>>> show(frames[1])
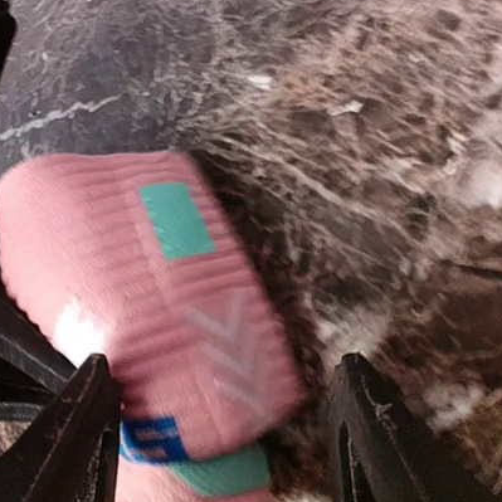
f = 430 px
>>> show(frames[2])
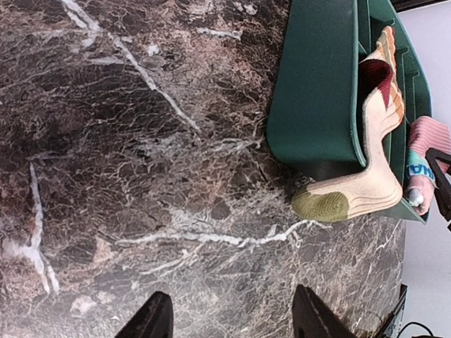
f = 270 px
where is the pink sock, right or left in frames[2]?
right

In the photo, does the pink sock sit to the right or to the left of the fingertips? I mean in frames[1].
left

